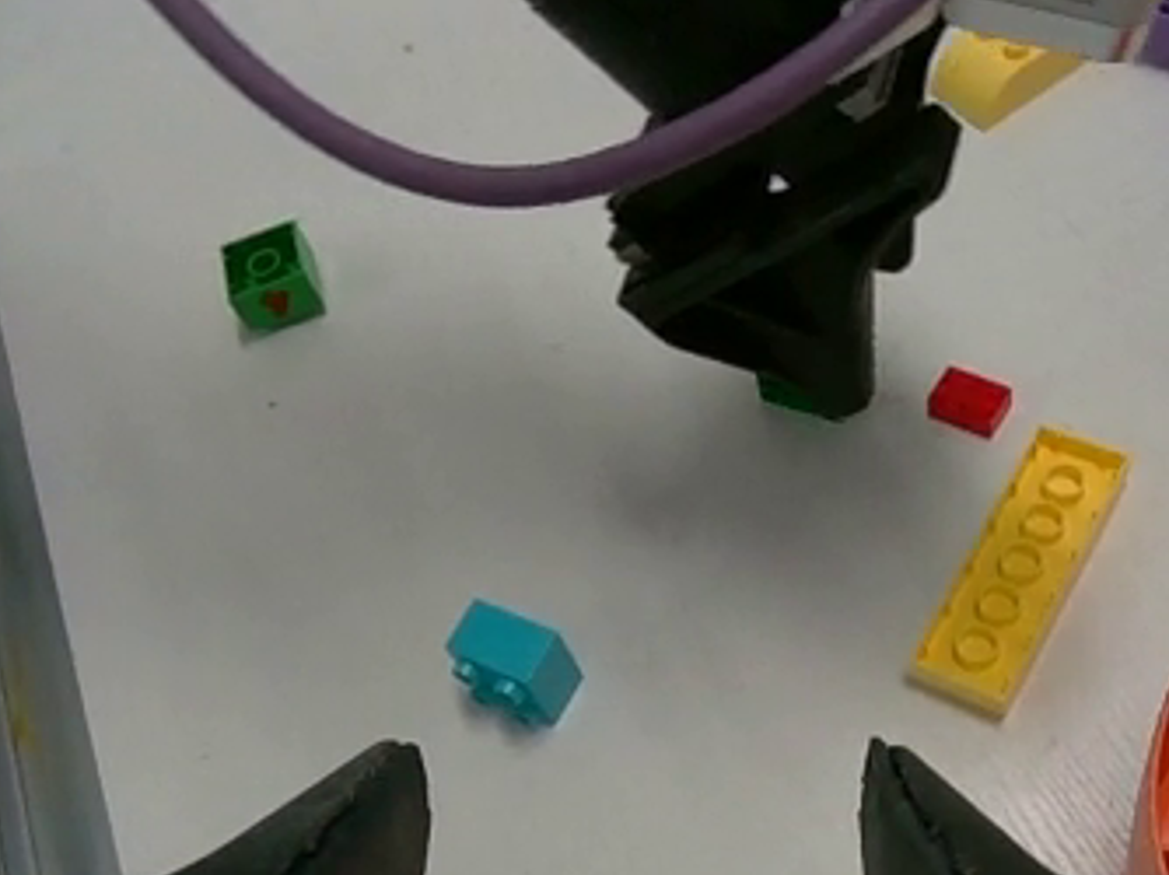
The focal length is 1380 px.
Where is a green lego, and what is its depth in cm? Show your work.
Location: (274, 288)
Endpoints: (257, 236), (286, 322)
Size in the image = sqrt((286 - 257)**2 + (322 - 236)**2) = 91 px
Physical size ~ 3.7 cm
Distance = focal length * physical size / size in the image = 1380 * 3.7 / 91 = 56.1 cm
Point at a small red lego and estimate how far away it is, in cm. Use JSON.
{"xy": [974, 404], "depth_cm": 45.8}
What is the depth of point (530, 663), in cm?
41.4
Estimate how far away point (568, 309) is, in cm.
52.1
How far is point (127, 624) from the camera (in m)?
0.486
